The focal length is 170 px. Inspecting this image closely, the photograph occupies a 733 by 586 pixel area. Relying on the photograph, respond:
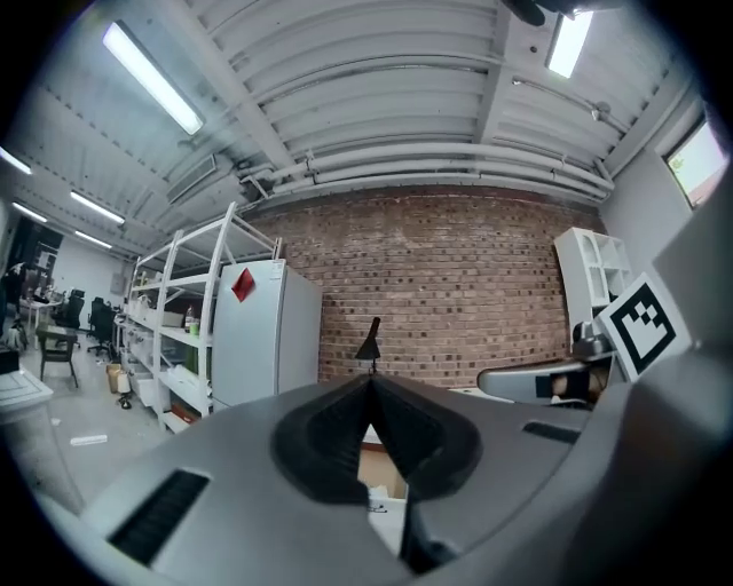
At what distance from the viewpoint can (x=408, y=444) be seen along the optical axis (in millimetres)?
70

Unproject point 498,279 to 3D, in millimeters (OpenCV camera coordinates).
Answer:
(1036, -105, 1189)

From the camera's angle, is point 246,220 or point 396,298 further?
point 246,220

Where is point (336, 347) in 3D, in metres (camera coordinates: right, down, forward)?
(-0.252, 0.421, 1.286)

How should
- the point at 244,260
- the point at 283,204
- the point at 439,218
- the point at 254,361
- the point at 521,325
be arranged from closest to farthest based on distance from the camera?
1. the point at 254,361
2. the point at 521,325
3. the point at 439,218
4. the point at 244,260
5. the point at 283,204

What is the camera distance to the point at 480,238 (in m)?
1.282

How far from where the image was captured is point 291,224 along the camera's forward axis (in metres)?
1.616

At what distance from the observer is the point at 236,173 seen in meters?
1.322

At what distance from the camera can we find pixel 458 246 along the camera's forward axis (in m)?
1.298

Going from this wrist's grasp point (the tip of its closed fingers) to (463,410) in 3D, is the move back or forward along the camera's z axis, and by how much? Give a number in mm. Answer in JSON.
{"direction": "back", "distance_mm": 51}

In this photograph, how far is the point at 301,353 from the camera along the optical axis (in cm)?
99.2

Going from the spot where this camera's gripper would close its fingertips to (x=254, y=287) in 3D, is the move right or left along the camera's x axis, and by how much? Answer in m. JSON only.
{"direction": "left", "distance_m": 0.611}

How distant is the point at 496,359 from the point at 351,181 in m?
1.900

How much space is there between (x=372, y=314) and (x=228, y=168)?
2.069 metres

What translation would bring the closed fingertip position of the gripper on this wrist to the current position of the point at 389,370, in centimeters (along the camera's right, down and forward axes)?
(14.5, 50.9, 107.7)

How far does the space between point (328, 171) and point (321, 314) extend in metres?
1.306

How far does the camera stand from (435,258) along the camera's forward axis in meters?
1.309

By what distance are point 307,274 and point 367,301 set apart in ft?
1.928

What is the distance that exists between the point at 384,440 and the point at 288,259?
1.685 m

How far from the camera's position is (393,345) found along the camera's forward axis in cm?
122.4

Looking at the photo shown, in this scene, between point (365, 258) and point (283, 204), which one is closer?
point (365, 258)

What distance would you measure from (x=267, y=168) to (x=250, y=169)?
0.243 metres

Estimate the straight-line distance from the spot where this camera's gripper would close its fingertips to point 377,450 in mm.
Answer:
929

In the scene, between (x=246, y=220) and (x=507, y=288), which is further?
(x=246, y=220)

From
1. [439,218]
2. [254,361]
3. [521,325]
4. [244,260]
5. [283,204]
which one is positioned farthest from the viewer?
[283,204]

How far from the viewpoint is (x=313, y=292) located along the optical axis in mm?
1169

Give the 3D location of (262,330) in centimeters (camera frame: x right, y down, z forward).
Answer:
(-52.2, 18.4, 76.4)
